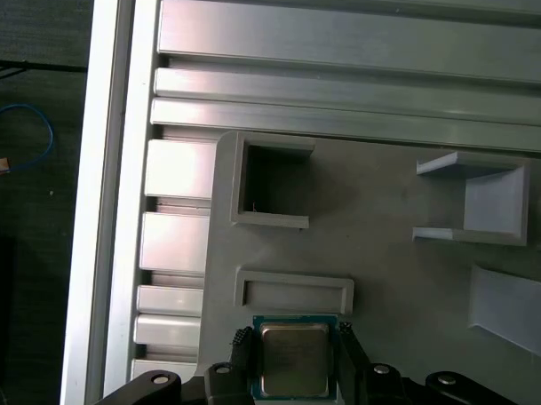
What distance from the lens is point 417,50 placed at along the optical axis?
0.647 ft

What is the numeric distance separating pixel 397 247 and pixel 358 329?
0.049 meters

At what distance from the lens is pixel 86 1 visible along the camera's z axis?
1.067 meters

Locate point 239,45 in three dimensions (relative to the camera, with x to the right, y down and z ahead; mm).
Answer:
(-17, -87, 196)

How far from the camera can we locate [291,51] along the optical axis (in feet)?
0.643

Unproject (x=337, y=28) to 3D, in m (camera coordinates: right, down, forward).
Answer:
(0.038, -0.098, 0.197)

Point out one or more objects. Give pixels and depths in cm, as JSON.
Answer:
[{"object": "cpu", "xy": [294, 361], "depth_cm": 14.2}, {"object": "low rectangular holder", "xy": [294, 291], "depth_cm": 17.7}, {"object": "grey fixture plate", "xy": [390, 289], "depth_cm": 18.6}]

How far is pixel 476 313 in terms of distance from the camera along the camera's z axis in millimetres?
183

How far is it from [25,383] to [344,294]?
48.69 inches

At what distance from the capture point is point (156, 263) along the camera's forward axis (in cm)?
19.1

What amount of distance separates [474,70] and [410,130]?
5.2 cm

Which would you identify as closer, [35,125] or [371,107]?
[371,107]

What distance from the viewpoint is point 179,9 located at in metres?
0.196

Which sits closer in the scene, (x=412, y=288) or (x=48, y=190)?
(x=412, y=288)

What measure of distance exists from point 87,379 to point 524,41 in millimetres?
310

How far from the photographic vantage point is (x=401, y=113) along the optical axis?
0.197 metres

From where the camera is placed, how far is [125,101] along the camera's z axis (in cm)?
19.7

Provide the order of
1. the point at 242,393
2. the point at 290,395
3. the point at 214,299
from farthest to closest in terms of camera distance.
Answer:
the point at 214,299
the point at 290,395
the point at 242,393
